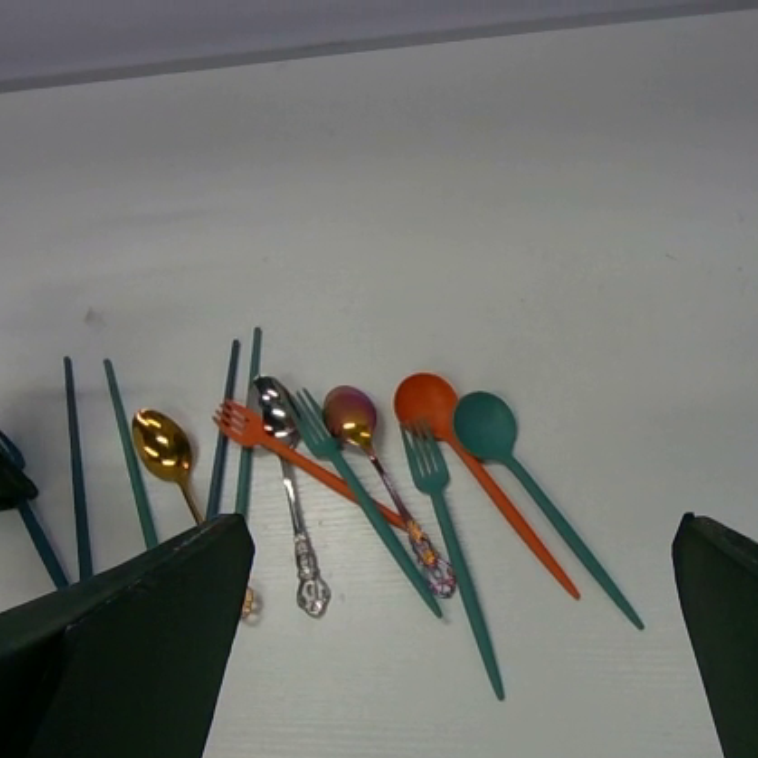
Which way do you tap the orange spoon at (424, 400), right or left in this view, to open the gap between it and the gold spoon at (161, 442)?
right

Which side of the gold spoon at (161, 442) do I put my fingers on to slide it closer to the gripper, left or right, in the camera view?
left

